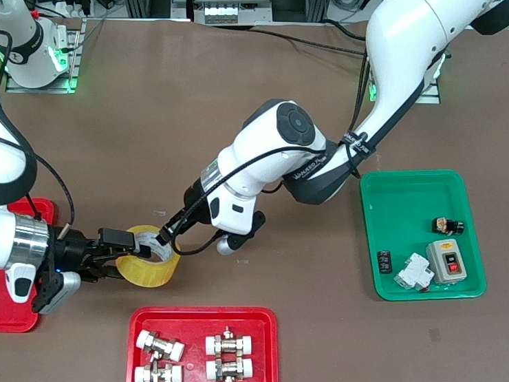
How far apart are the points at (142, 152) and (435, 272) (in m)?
0.796
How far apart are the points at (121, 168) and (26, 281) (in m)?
0.571
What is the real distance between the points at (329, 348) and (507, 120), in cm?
81.8
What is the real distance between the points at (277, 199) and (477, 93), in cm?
65.9
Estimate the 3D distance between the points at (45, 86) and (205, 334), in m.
0.840
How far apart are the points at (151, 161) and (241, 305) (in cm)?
45.3
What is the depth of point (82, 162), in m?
1.198
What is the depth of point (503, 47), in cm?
131.3
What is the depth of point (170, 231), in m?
0.753
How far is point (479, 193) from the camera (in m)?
1.160
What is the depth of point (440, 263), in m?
1.053
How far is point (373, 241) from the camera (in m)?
1.102
